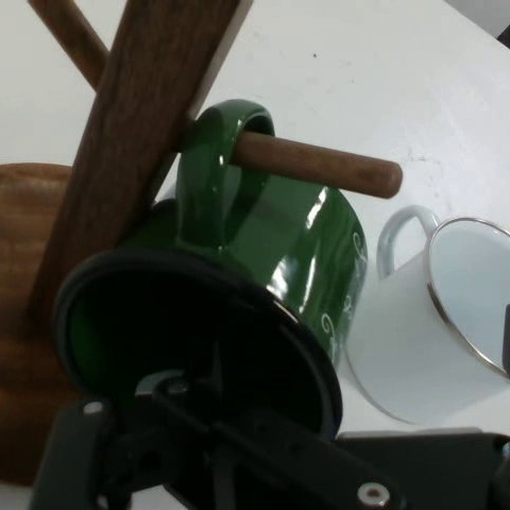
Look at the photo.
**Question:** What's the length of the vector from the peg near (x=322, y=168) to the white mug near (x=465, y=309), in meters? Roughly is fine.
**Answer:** Just about 0.21 m.

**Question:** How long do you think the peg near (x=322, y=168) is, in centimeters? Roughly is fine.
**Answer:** Looks like 4 cm.

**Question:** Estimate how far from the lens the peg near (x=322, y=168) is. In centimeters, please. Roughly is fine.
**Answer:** The depth is 16 cm.

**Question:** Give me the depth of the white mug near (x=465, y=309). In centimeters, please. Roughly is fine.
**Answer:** Roughly 34 cm.

